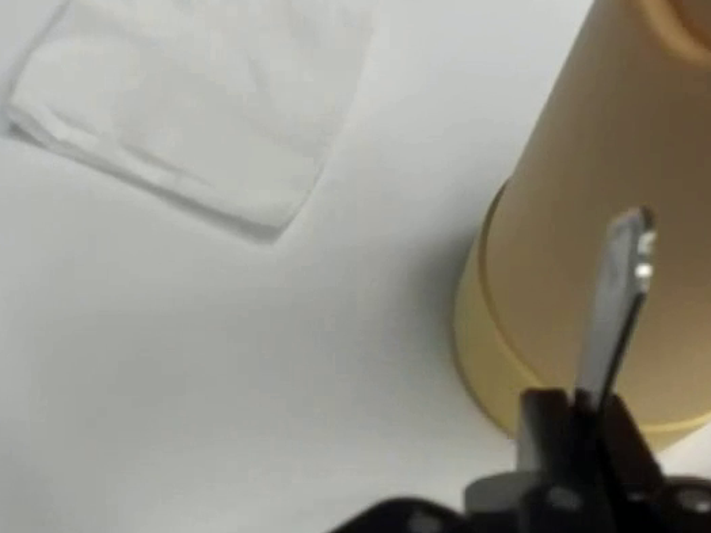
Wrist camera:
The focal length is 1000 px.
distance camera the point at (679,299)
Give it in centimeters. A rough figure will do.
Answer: Somewhere near 21 centimeters.
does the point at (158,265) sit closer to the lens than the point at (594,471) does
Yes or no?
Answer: No.
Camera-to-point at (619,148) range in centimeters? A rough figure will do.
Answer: Approximately 19 centimeters.
